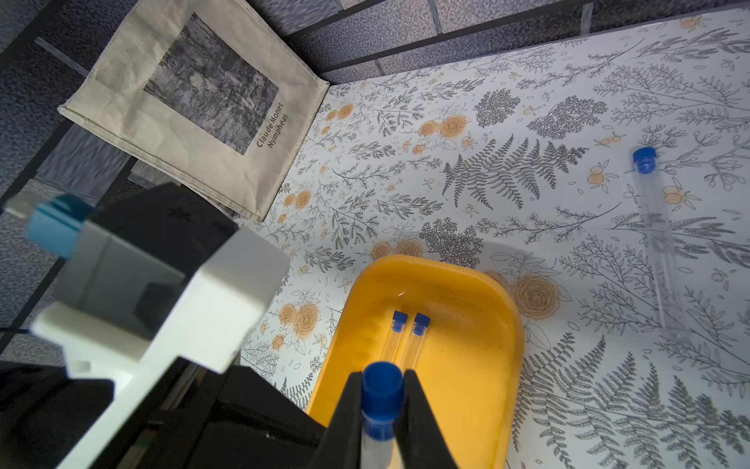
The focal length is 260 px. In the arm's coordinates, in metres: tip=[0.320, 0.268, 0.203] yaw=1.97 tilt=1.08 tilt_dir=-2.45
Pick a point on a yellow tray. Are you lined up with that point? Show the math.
Yellow tray: pixel (470, 360)
Where the gripper would land if lowered straight down: (481, 399)
Error right in the image ≈ -0.005 m
Error up in the image ≈ 0.030 m
Image right, in the arm's axes = (cos(yaw), sin(yaw)) = (cos(1.97), sin(1.97)) = (-0.389, 0.921)
Image up, in the arm's axes = (-sin(yaw), cos(yaw)) = (-0.921, -0.389)
Move = error right × image right + error up × image up = -0.005 × (-0.389, 0.921) + 0.030 × (-0.921, -0.389) = (-0.026, -0.016) m
Goal = tip + move = (0.320, 0.268) + (-0.026, -0.016) = (0.294, 0.252) m
Length of the move = √((-0.026)² + (-0.016)²) = 0.031 m
Lined up (within 0.02 m)? 0.031 ≥ 0.02, so no
